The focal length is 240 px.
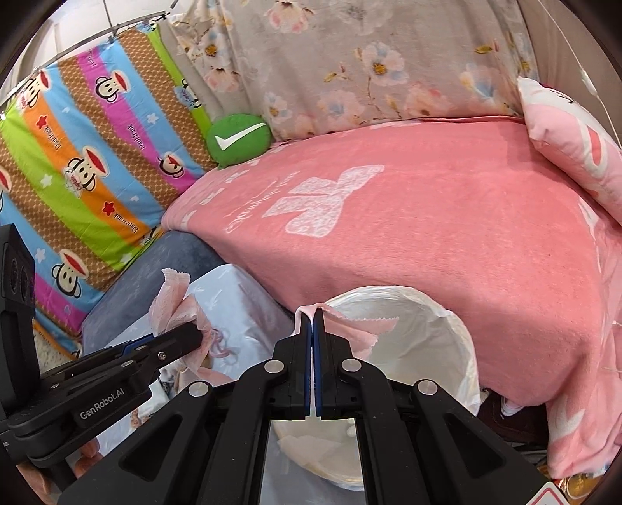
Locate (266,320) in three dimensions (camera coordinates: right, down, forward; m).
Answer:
(-0.096, 0.122, 0.485)

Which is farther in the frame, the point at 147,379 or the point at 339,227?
the point at 339,227

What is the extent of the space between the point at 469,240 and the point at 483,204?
9.4 cm

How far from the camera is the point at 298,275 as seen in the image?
1.492 feet

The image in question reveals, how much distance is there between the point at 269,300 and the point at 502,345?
1.531ft

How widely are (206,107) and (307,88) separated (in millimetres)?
634

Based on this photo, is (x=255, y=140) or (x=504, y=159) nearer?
(x=504, y=159)

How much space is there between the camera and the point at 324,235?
1.351 ft

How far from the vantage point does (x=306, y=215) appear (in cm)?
47.7

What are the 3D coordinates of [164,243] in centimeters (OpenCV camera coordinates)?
(-65.1, -7.8, 91.4)

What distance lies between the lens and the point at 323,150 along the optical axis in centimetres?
77.4

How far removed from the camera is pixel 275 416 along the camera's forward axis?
68 millimetres

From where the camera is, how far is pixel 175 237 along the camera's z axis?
897 mm

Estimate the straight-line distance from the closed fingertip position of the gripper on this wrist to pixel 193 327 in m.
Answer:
0.08

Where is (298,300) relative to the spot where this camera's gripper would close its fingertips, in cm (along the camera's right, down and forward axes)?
(-3.1, 4.8, 39.6)

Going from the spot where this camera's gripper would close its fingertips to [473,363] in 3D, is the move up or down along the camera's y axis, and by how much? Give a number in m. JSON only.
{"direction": "down", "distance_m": 0.069}

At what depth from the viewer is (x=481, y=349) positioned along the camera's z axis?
25.5 cm

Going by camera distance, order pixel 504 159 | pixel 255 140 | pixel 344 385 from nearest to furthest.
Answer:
pixel 344 385
pixel 504 159
pixel 255 140

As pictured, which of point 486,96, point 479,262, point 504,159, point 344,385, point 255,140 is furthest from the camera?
point 255,140

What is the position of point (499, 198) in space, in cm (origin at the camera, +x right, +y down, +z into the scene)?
(31.3, -10.5, 30.5)

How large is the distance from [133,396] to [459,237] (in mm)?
374

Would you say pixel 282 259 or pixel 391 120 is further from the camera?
pixel 391 120

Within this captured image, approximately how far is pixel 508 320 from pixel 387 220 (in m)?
0.25

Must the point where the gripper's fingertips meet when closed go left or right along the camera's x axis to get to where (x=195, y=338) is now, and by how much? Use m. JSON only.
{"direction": "left", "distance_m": 0.079}

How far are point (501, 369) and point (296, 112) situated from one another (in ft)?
3.79

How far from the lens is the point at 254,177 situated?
0.84 meters

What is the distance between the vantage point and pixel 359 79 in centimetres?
67.2
